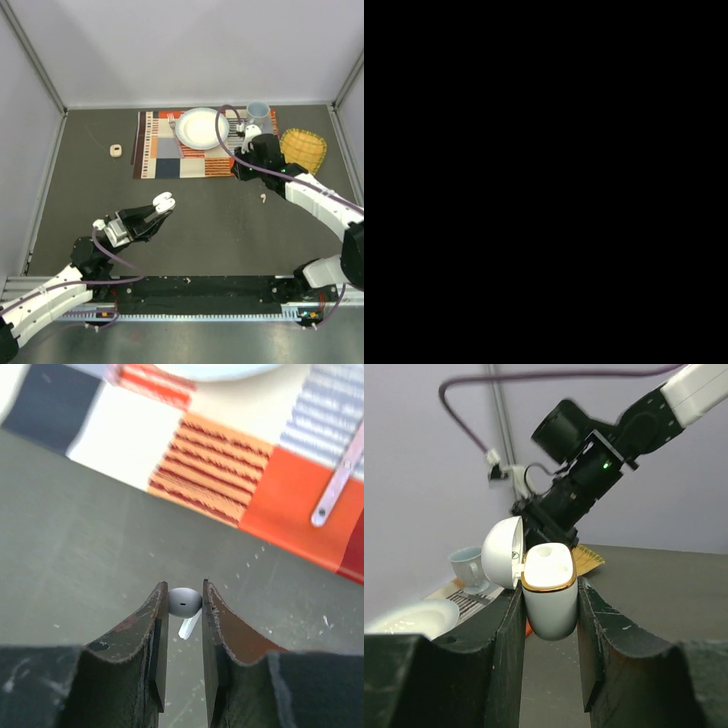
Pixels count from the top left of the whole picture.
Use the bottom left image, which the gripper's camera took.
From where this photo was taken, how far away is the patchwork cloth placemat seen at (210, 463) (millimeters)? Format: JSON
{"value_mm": 276}

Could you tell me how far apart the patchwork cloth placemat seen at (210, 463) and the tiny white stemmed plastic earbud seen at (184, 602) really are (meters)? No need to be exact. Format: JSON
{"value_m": 0.19}

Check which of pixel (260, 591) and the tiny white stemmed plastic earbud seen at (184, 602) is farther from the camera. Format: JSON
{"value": "pixel (260, 591)"}

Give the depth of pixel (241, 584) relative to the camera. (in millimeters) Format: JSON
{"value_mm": 269}

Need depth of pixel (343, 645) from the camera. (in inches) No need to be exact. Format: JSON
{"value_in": 10}

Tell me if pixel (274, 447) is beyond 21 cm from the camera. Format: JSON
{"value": true}

